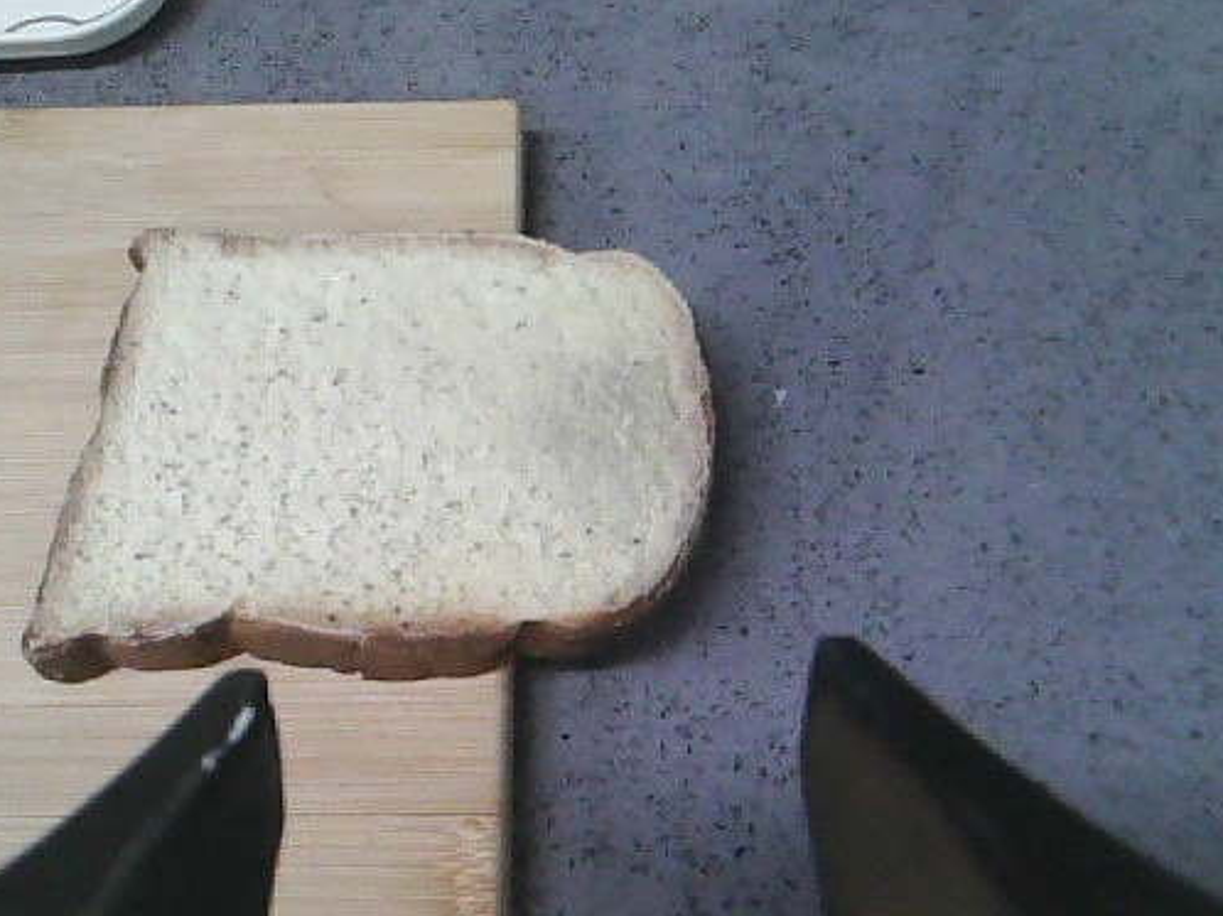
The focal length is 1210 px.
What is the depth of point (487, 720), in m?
0.25
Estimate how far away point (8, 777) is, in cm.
24.6
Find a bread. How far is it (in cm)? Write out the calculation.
Location: (379, 455)
Edge pixels: (82, 455), (710, 455)
Span in the image = 710 - 82 = 628 px
True span: about 13.7 cm
Distance from the camera = focal length * true span / span in the image = 1210 * 13.7 / 628 = 26.4 cm
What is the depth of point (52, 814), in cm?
24.2
